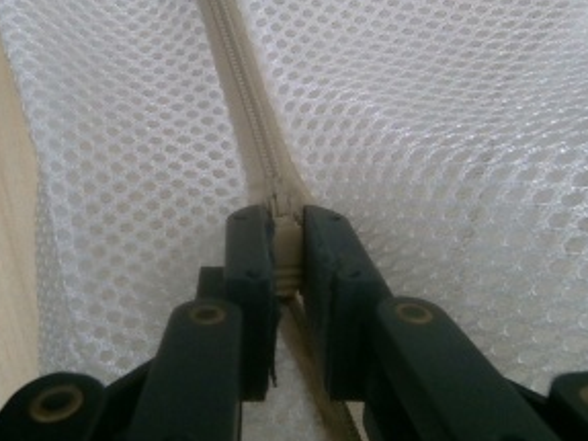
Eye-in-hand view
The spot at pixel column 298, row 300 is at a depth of 9.5 cm.
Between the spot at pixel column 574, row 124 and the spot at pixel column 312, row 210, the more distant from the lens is the spot at pixel column 574, row 124.
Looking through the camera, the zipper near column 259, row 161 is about 9.8 cm away.
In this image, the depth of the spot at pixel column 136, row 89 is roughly 10.3 cm.
